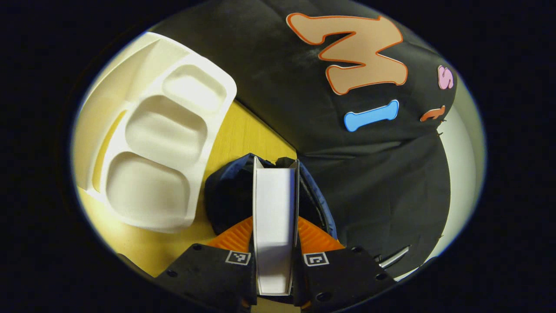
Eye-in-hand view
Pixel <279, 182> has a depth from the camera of 10.9 centimetres.
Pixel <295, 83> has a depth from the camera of 32.4 centimetres.
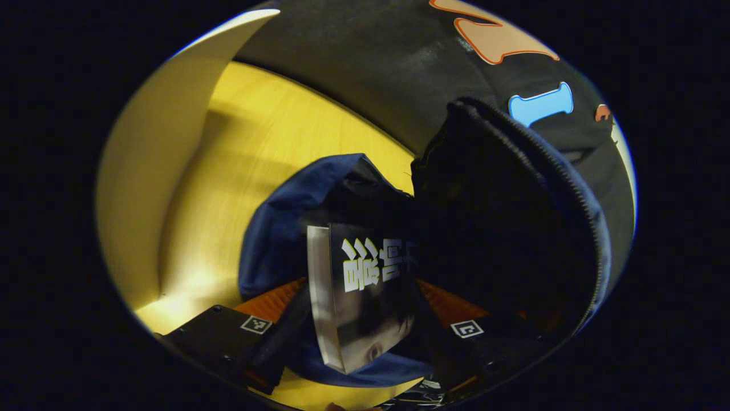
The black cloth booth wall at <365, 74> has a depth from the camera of 23.7 centimetres.
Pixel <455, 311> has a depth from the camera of 8.4 centimetres.
